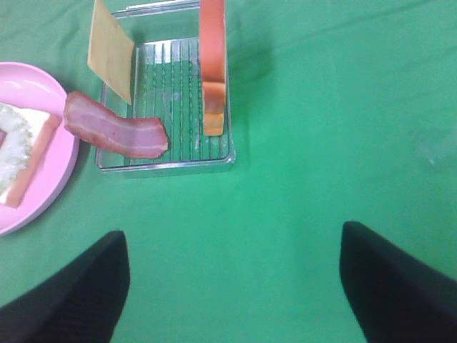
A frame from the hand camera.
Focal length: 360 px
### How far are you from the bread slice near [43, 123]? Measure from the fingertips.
351mm

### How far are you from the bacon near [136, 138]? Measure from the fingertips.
284mm

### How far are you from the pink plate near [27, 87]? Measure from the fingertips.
408mm

